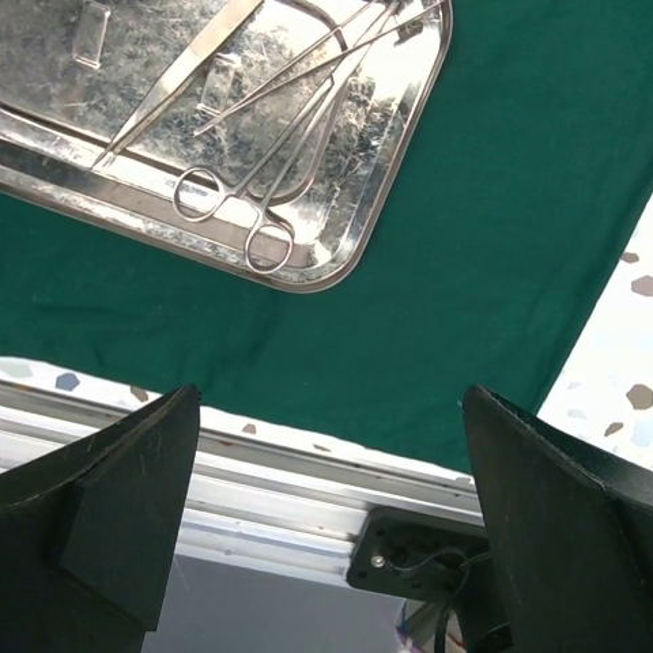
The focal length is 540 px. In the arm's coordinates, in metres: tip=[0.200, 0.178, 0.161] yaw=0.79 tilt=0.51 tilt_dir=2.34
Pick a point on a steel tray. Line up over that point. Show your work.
Steel tray: pixel (12, 94)
Spot straight below the gripper: (330, 270)
Gap right in the picture ≈ -0.150 m
Gap up in the picture ≈ 0.087 m
Picture right, in the arm's axes = (cos(yaw), sin(yaw)) = (cos(0.79), sin(0.79)) = (0.704, 0.710)
Picture up, in the arm's axes = (-sin(yaw), cos(yaw)) = (-0.710, 0.704)
Move = gap right * picture right + gap up * picture up = -0.150 * (0.704, 0.710) + 0.087 * (-0.710, 0.704) = (-0.167, -0.045) m
Goal = tip + move = (0.200, 0.178) + (-0.167, -0.045) = (0.033, 0.133) m
Length of the move = sqrt((-0.167)^2 + (-0.045)^2) = 0.173 m
Lined up before the move (within 0.02 m)? 0.173 >= 0.02, so no
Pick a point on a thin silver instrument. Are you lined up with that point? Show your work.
Thin silver instrument: pixel (178, 80)
Spot straight below the gripper: (330, 270)
Gap right in the picture ≈ -0.071 m
Gap up in the picture ≈ 0.093 m
Picture right, in the arm's axes = (cos(yaw), sin(yaw)) = (cos(0.79), sin(0.79)) = (0.704, 0.710)
Picture up, in the arm's axes = (-sin(yaw), cos(yaw)) = (-0.710, 0.704)
Move = gap right * picture right + gap up * picture up = -0.071 * (0.704, 0.710) + 0.093 * (-0.710, 0.704) = (-0.116, 0.015) m
Goal = tip + move = (0.200, 0.178) + (-0.116, 0.015) = (0.084, 0.193) m
Length of the move = sqrt((-0.116)^2 + 0.015^2) = 0.117 m
Lined up (within 0.02 m)? 0.117 >= 0.02, so no
